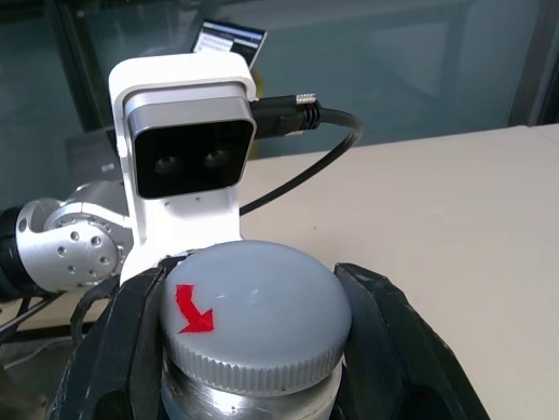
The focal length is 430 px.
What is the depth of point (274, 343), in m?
0.102
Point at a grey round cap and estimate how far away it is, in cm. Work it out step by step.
Pixel: (256, 314)
Opposite edges: (162, 306), (349, 329)
Span in the image = √((349 − 162)² + (329 − 306)²) = 188 px
Real span ≈ 4.8 cm
Depth = focal length × real span / span in the image = 430 × 4.8 / 188 = 11.0 cm
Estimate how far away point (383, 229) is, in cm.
47.2
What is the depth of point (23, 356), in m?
1.343
